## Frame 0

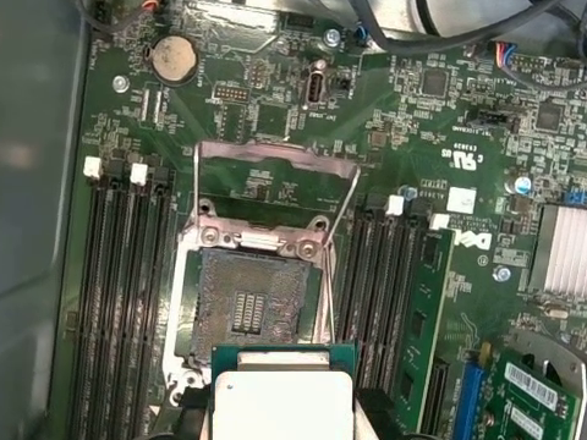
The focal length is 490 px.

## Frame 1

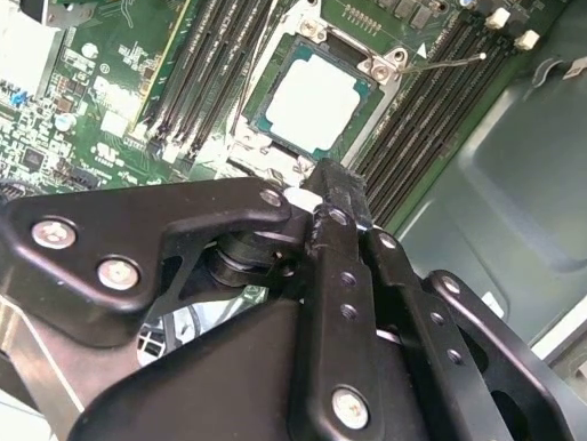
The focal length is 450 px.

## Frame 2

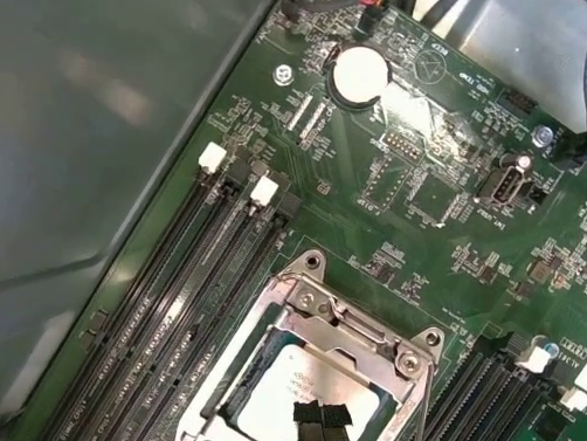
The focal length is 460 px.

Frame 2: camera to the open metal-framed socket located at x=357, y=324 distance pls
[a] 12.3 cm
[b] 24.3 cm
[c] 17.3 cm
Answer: [c]
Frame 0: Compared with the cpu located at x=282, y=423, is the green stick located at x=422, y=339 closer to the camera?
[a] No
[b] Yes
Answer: [a]
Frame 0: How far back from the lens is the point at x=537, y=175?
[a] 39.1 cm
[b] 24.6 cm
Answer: [b]
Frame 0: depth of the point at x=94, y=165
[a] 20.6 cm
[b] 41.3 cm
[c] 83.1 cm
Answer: [a]
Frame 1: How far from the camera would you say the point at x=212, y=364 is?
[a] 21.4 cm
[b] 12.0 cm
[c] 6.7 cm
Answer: [c]
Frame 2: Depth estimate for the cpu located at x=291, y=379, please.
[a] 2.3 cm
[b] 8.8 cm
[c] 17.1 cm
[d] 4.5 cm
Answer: [c]
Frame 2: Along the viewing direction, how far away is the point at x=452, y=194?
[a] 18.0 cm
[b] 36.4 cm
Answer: [a]
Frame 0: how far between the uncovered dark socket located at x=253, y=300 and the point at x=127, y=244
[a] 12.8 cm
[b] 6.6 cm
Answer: [b]
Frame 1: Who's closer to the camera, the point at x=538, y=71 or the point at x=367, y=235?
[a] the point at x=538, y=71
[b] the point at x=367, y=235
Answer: [b]
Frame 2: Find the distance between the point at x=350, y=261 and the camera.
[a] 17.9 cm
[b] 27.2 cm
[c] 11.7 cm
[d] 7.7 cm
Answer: [a]
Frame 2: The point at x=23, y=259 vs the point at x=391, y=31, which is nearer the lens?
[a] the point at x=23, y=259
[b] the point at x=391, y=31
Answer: [a]
